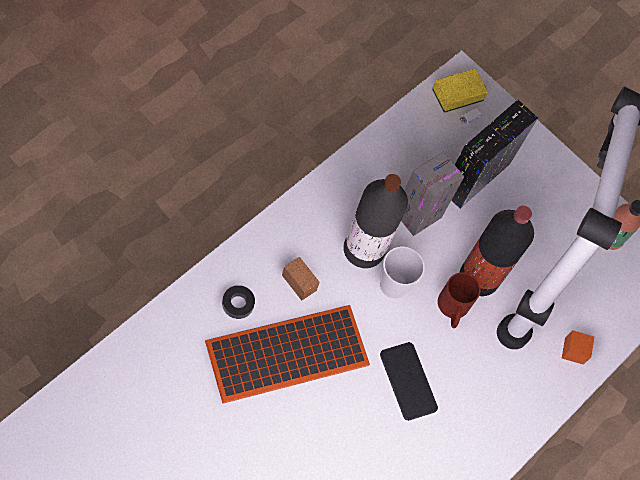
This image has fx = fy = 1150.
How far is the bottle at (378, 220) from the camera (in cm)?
219.3
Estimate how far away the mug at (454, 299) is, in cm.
234.9
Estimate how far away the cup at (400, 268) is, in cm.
241.3
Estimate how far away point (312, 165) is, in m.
3.162
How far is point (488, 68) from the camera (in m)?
3.374
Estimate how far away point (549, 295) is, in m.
2.117
